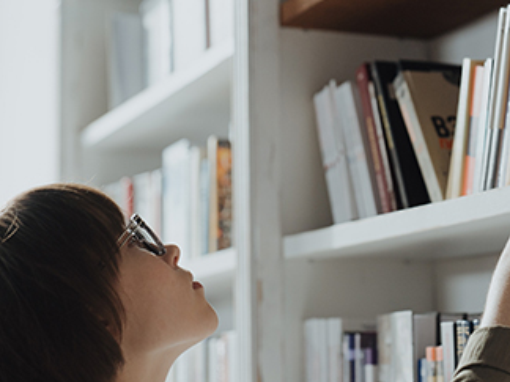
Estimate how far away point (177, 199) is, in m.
2.02
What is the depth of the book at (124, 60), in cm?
223.8
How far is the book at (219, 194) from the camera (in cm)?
187.0
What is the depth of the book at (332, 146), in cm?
148.0
